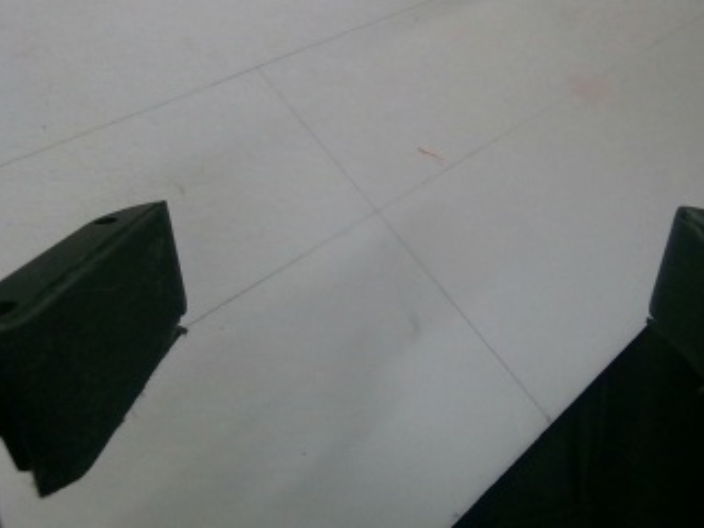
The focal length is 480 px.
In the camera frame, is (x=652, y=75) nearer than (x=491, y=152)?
No

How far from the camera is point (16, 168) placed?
0.617 feet

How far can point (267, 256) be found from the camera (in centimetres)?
18.8

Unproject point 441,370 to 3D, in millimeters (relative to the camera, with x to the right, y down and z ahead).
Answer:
(34, 40, 178)

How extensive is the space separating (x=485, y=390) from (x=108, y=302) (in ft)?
0.466

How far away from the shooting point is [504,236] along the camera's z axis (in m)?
0.208

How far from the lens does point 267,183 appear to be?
0.661 feet

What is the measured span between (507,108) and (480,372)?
0.458ft

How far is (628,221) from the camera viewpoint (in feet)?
0.730

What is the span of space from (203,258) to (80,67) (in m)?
0.107

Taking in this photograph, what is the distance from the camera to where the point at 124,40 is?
0.222 metres

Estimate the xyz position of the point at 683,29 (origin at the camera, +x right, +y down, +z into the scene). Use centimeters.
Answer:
(21.5, -15.2, 29.3)

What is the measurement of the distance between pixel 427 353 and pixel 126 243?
12.8 cm

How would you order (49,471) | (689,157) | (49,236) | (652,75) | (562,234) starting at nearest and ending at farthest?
(49,471) < (49,236) < (562,234) < (689,157) < (652,75)

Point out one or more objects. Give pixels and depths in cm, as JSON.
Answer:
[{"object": "bare white table", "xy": [359, 133], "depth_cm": 22.0}]

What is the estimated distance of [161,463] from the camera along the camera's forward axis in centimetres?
15.2

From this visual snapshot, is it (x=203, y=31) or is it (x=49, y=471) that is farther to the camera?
(x=203, y=31)

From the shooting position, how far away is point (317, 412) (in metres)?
0.165
